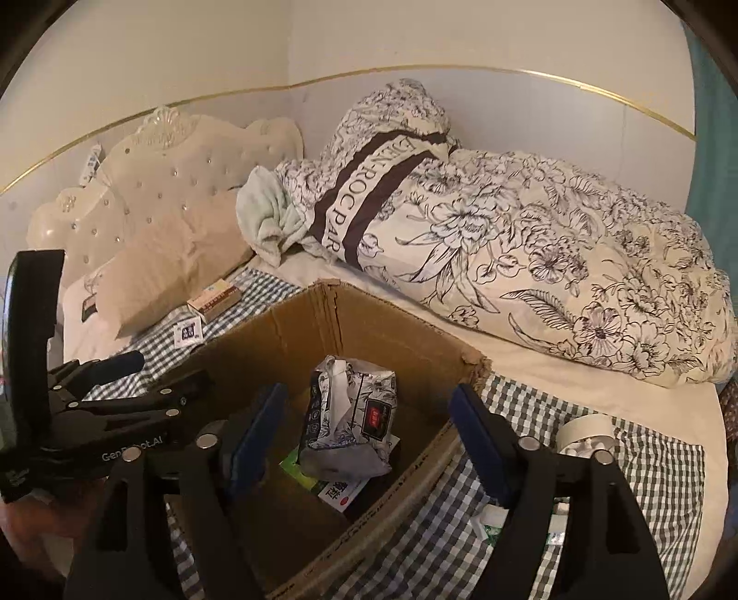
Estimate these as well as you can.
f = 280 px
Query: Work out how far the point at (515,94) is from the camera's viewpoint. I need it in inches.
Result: 28.6 inches.
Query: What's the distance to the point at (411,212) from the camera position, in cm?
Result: 46.8 centimeters.
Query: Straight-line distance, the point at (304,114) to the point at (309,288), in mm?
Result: 1560 millimeters.
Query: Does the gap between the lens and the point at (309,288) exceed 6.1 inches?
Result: Yep.
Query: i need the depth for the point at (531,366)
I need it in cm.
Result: 40.4 centimeters.
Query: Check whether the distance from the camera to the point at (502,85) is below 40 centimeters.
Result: Nope.
